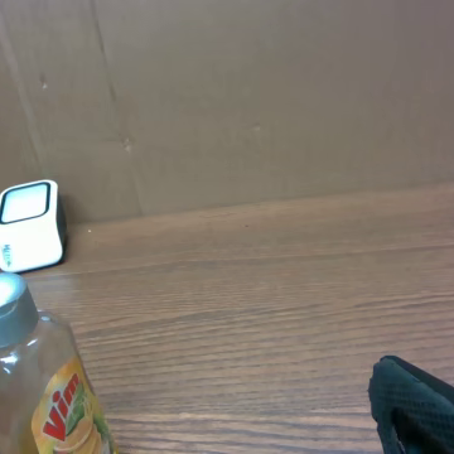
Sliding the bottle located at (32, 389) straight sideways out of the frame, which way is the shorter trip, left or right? left
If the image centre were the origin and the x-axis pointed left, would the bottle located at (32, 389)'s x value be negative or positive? positive
